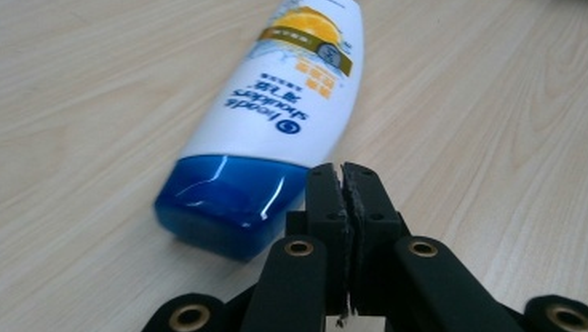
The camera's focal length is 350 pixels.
> Can you tell how far the shampoo bottle at 278,104 is from the camera, in cm? Just the number.
14.8
> How far does the surface at 513,273 lie from the point of view of this shot, in cm? Just the number.
15.2
> How far apart are the surface at 64,101 and the shampoo bottle at 278,104 in real space, point to point, in cm? Just the number.
11.6
> Estimate, in the real 3D scene, the distance from the surface at 584,139 to the surface at 277,221. In cm, please. Just the number.
21.0
